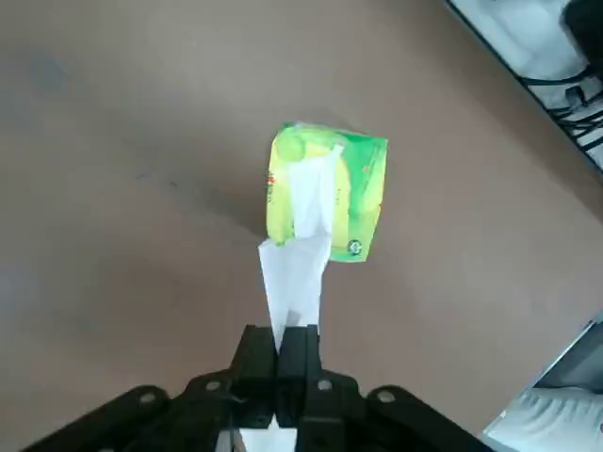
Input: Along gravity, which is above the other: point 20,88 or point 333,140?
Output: Point 333,140
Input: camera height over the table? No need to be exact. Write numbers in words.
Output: Forty centimetres
